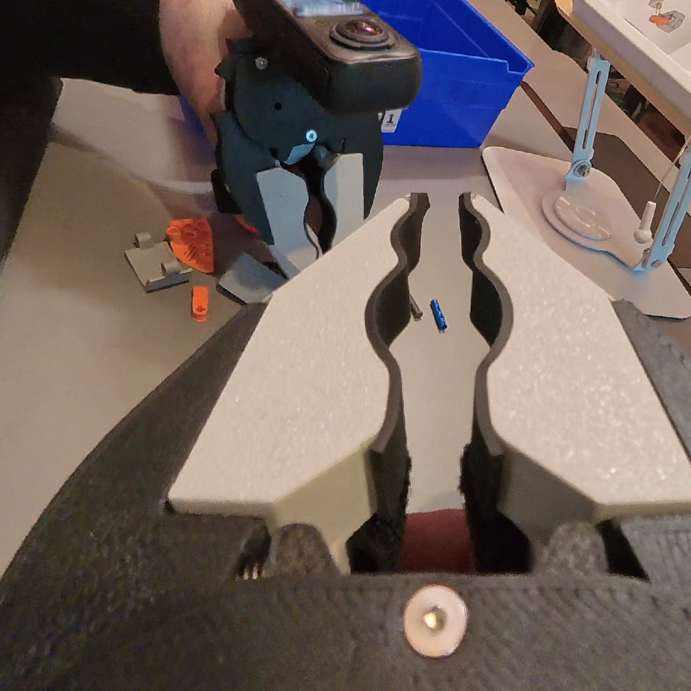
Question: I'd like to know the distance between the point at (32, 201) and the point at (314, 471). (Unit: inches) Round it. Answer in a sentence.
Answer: As the crow flies, the point at (32, 201) to the point at (314, 471) is 14 in.

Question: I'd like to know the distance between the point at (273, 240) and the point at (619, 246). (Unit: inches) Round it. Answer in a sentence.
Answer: As the crow flies, the point at (273, 240) to the point at (619, 246) is 13 in.

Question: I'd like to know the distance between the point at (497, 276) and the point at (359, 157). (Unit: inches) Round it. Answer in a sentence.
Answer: As the crow flies, the point at (497, 276) to the point at (359, 157) is 9 in.

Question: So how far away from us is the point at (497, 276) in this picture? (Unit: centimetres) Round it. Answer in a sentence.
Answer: Seen from the camera, the point at (497, 276) lies at a depth of 10 cm.

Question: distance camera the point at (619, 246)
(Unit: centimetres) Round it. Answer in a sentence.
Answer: The point at (619, 246) lies at roughly 46 cm from the camera.

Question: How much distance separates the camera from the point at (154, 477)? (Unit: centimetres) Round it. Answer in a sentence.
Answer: The depth of the point at (154, 477) is 7 cm.

